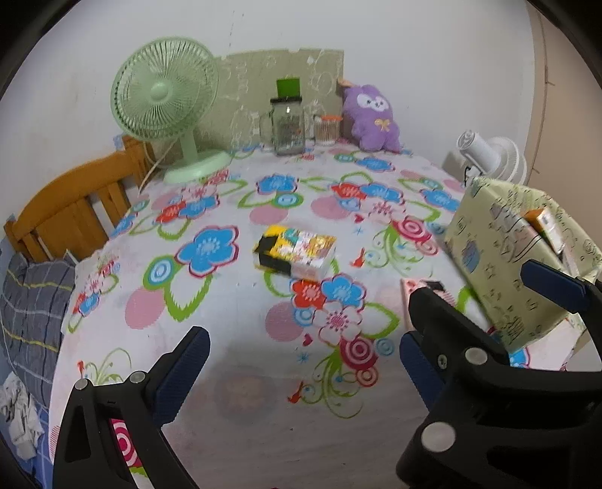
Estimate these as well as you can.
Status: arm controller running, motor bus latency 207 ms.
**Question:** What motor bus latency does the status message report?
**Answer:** 207 ms

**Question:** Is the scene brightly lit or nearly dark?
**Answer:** Fairly brightly lit

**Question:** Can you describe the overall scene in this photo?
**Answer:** A table with a colorful floral tablecloth stands in a room with light walls, with a few household items and a purple plush toy toward the back. A wooden piece of furniture is on the left, a patterned box-like container is on the right, and dark gripper fingers reach in from the bottom.

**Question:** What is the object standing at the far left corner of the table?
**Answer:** It is a pale green electric fan.

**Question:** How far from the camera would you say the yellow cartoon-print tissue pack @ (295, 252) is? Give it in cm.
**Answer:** 21.7 cm.

